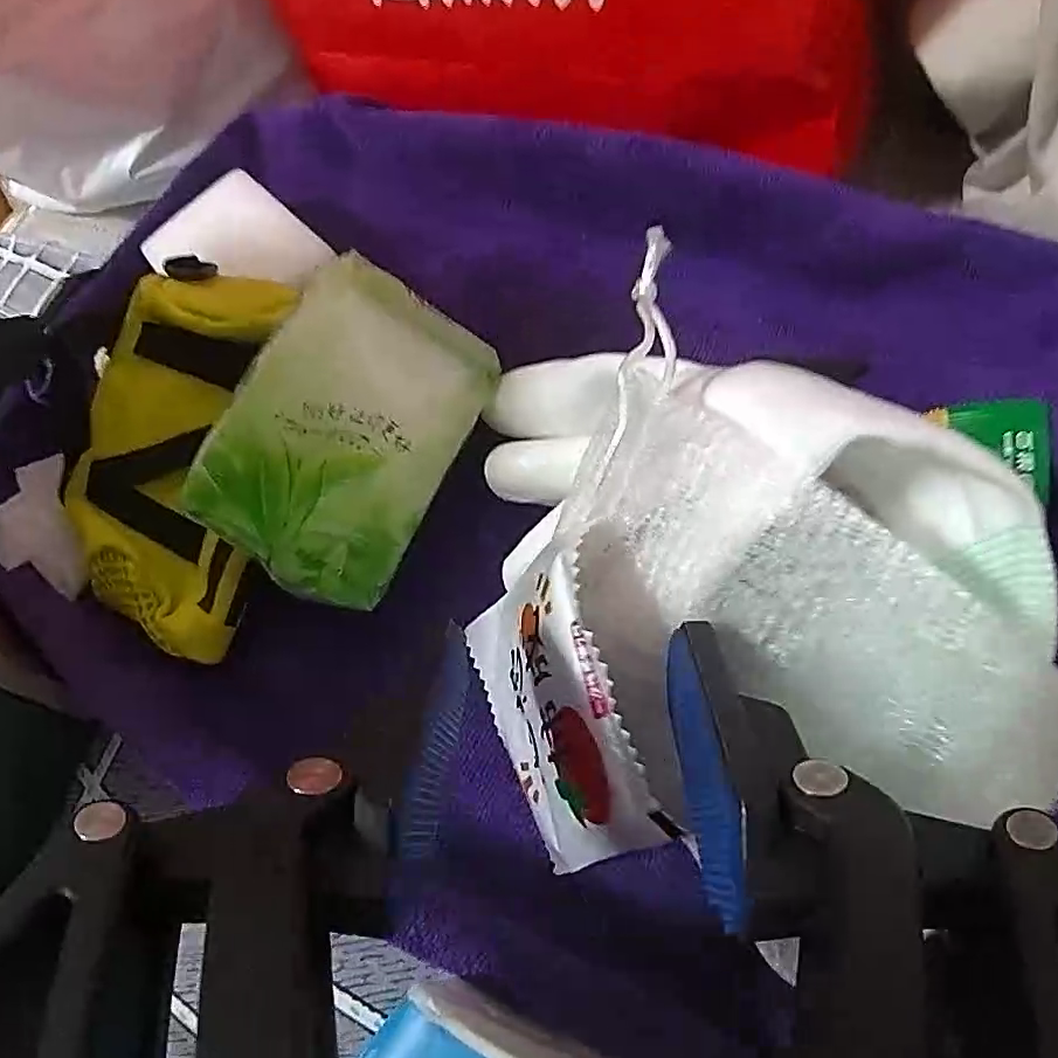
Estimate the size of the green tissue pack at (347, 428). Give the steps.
Physical size ≈ 7.4 cm
Endpoints: (264, 567), (423, 303)
Size in pixels = √((423 − 264)² + (567 − 303)²) = 308 px
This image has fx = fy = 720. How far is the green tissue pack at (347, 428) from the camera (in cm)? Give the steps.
Distance from the camera = focal length × physical size / size in pixels = 720 × 7.4 / 308 = 17.3 cm
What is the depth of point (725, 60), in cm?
17.7
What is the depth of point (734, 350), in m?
0.201
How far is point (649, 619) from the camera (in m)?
0.122
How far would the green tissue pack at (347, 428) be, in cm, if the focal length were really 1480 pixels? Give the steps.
Distance from the camera = focal length × physical size / size in pixels = 1480 × 7.4 / 308 = 35.6 cm
